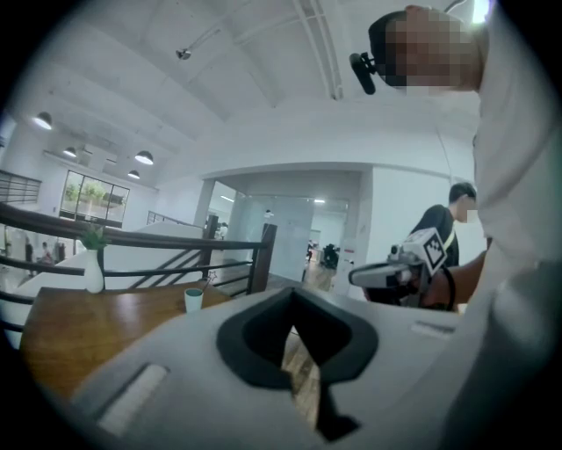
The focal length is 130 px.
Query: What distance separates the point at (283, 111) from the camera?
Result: 204cm
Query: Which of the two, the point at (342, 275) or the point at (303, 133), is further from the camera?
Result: the point at (342, 275)
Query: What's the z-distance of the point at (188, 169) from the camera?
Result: 315cm
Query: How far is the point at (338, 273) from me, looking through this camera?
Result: 257cm
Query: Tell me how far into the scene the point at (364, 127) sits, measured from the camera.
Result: 143cm
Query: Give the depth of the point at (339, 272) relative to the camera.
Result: 257cm
